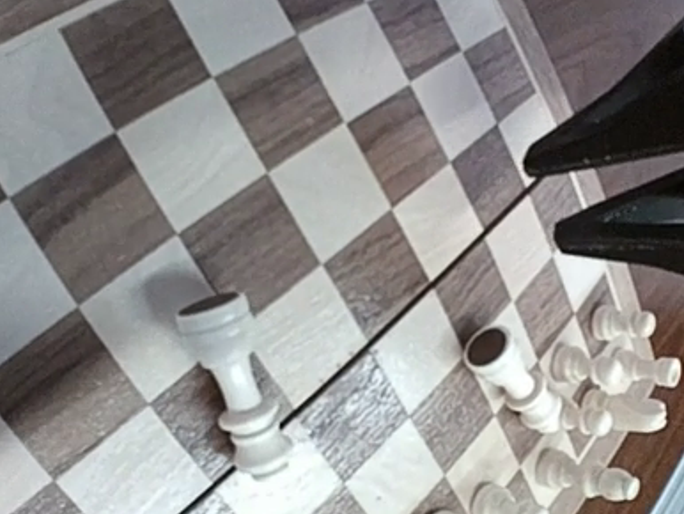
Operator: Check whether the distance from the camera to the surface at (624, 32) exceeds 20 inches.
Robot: no
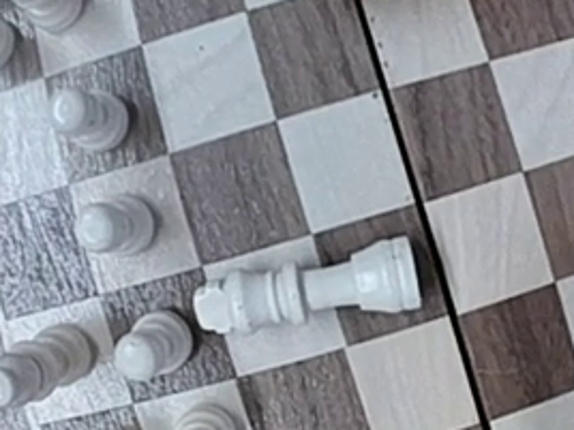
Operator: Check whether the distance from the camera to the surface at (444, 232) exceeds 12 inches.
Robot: no
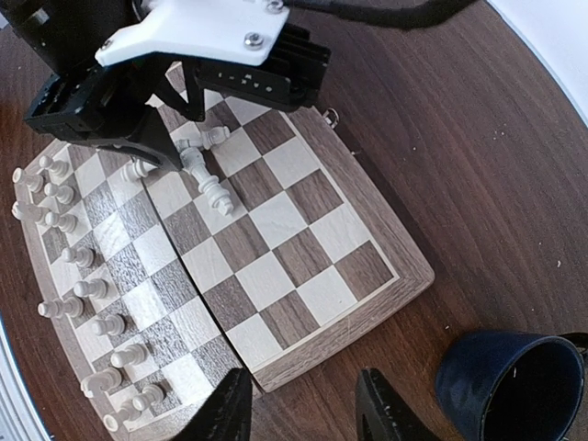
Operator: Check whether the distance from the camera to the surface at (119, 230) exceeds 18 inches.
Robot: no
